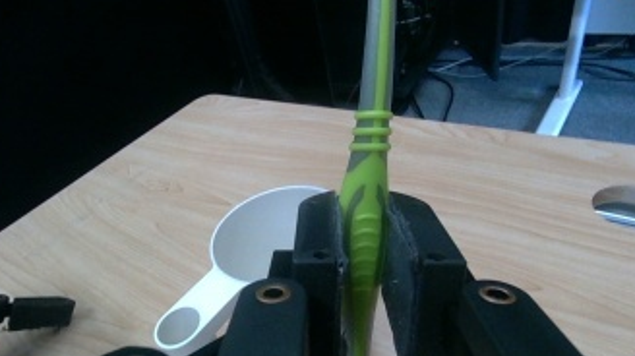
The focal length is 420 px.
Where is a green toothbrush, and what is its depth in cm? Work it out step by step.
Pixel: (364, 206)
Opposite edges: (340, 209), (385, 211)
Size in pixels = √((385 - 340)² + (211 - 209)²) = 45 px
True size ≈ 1.0 cm
Distance = focal length × true size / size in pixels = 420 × 1.0 / 45 = 9.3 cm
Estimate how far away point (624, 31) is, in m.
1.310
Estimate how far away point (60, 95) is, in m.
1.027
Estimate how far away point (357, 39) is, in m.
1.480
